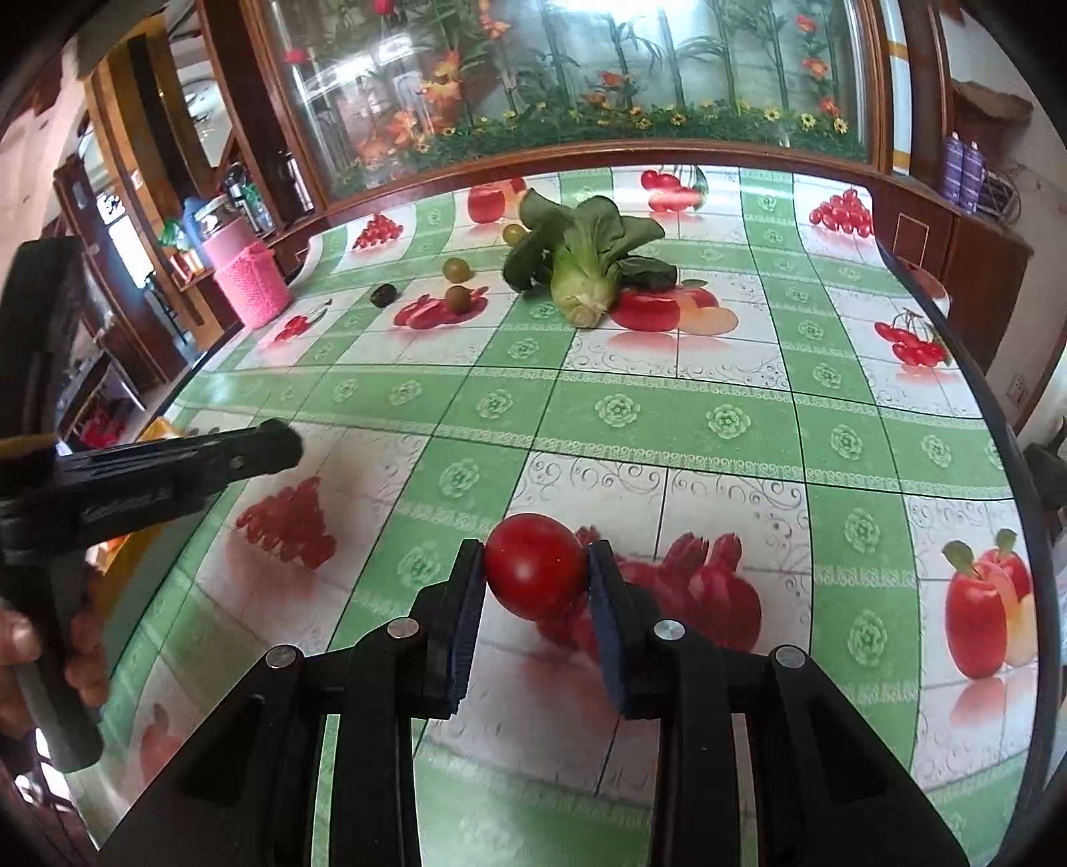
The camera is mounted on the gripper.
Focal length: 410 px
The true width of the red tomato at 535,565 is 3.0 cm.
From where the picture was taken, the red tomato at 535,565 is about 10.1 cm away.
